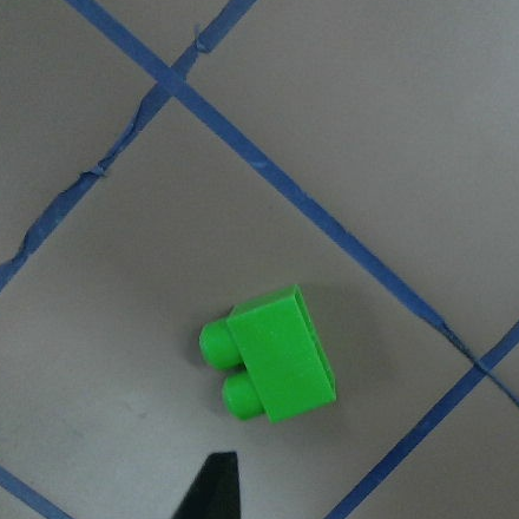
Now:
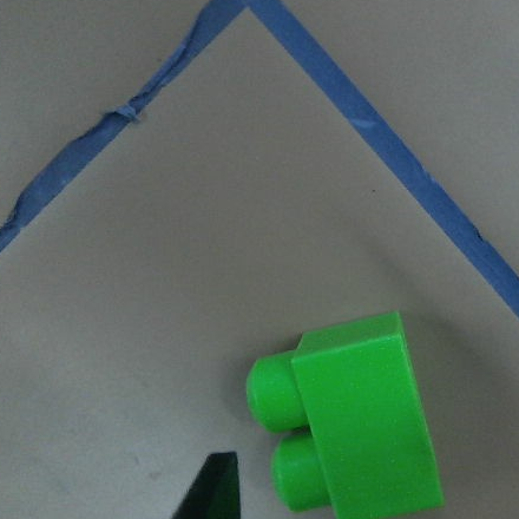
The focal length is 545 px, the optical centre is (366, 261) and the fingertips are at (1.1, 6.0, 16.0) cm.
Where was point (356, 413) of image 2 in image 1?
[273, 350]
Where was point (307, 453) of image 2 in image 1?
[245, 381]
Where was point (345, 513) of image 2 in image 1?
[274, 415]
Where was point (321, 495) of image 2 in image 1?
[258, 407]
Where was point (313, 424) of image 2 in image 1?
[246, 361]
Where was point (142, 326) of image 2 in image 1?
[121, 314]
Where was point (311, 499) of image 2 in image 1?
[252, 410]
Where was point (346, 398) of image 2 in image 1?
[265, 341]
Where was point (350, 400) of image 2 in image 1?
[269, 342]
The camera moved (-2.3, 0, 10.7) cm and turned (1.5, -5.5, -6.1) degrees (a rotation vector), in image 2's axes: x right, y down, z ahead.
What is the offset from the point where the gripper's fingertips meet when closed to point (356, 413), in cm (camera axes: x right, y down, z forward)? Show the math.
Same point in image 1: (273, 350)
Lens distortion: small
Without the rotation = (273, 350) rotated by (-1.5, 5.5, 6.1) degrees = (316, 356)
Shift in y = 356 − 413 = -57 px
Pixels from centre = 356 − 261 = 95 px
Depth = (focal length × move down − pixels from centre × move ahead) / shift = (545 × 0 − 95 × 10.7) / (-57) = (0 − 1016.5) / (-57) = -1016.5 / (-57) = 17.8 cm
Right of the camera = (x − centre x) × depth / focal length = (356 − 366) × 17.8 / 545 = -0.3 cm
Down from the camera = (y − centre y) × depth / focal length = (413 − 261) × 17.8 / 545 = 5.0 cm
Offset = (right, down, depth) − fingertips = (-0.3, 5.0, 17.8) − (1.1, 6.0, 16.0) = (-1.4, -1.0, 1.8) cm
Between the fingers? no
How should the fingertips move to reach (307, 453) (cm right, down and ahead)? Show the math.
Same point in image 1: (245, 381)
Lens distortion: small
Without the rotation = (245, 381) rotated by (-1.5, 5.5, 6.1) degrees = (286, 383)
Shift in y = 383 − 453 = -70 px
Pixels from centre = 383 − 261 = 122 px
Depth = (focal length × move down − pixels from centre × move ahead) / shift = (545 × 0 − 122 × 10.7) / (-70) = (0 − 1305.4) / (-70) = -1305.4 / (-70) = 18.6 cm
Right of the camera = (x − centre x) × depth / focal length = (307 − 366) × 18.6 / 545 = -2.0 cm
Down from the camera = (y − centre y) × depth / focal length = (453 − 261) × 18.6 / 545 = 6.6 cm
Offset = (right, down, depth) − fingertips = (-2.0, 6.6, 18.6) − (1.1, 6.0, 16.0) = (-3.1, 0.6, 2.6) cm
Between the fingers? no
